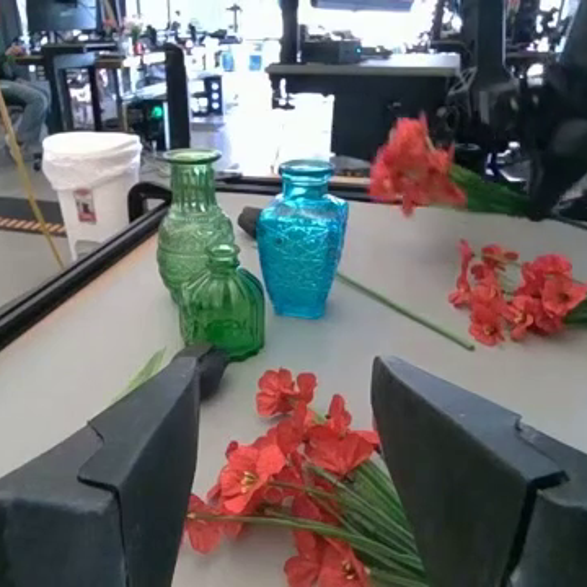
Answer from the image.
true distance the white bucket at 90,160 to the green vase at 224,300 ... 1.837 m.
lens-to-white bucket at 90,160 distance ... 2.057 m.
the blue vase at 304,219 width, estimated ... 0.068 m.
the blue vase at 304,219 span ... 0.134 m.
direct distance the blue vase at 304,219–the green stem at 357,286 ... 0.124 m.
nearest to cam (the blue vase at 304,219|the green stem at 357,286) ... The blue vase.
